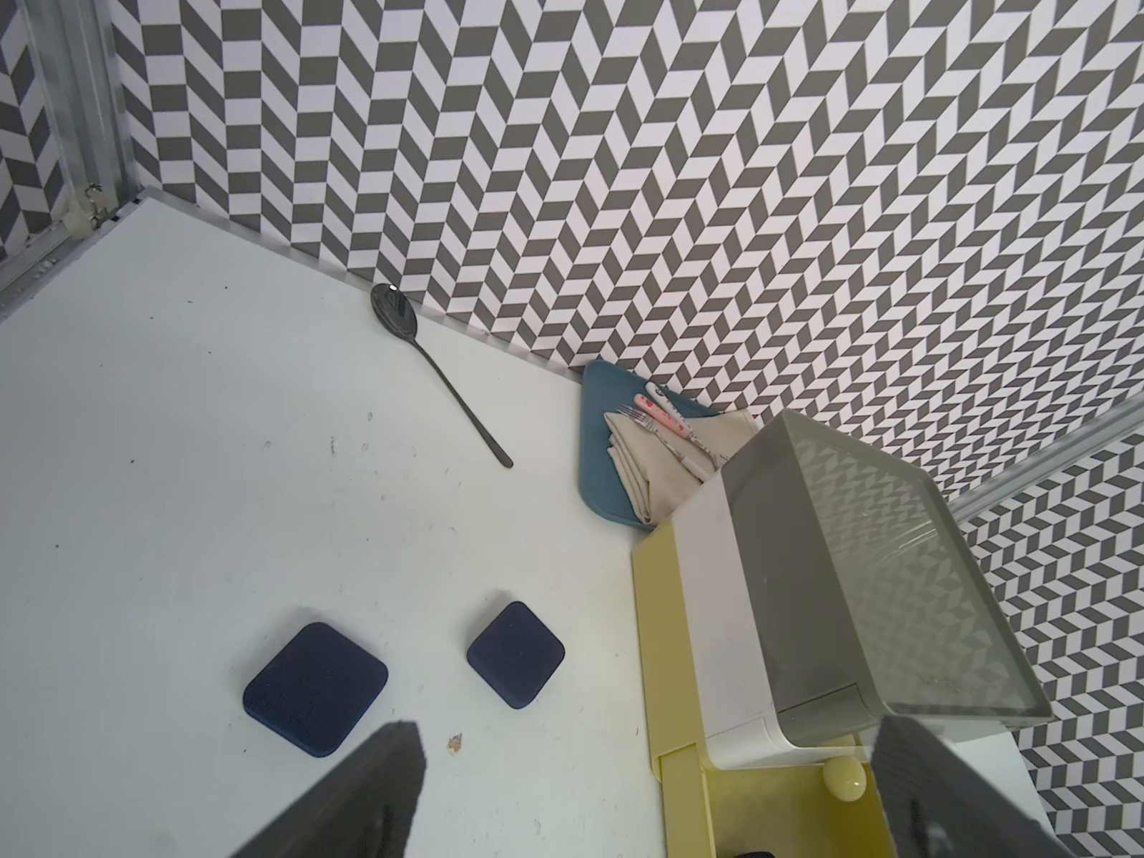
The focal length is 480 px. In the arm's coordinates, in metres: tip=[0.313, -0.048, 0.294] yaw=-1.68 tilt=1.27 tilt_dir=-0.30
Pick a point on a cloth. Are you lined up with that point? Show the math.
Cloth: at (658, 484)
Going straight down, the gripper lands: below the image
Error right in the image ~ 0.184 m
Error up in the image ~ 0.307 m
Image right, in the arm's axes = (cos(yaw), sin(yaw)) = (cos(-1.68), sin(-1.68)) = (-0.109, -0.994)
Image up, in the arm's axes = (-sin(yaw), cos(yaw)) = (0.994, -0.109)
Move = error right * image right + error up * image up = 0.184 * (-0.109, -0.994) + 0.307 * (0.994, -0.109) = (0.285, -0.216) m
New position = tip + move = (0.313, -0.048) + (0.285, -0.216) = (0.598, -0.264) m
Length of the move = sqrt(0.285**2 + (-0.216)**2) = 0.358 m
Lined up (within 0.02 m)? 0.358 >= 0.02, so no
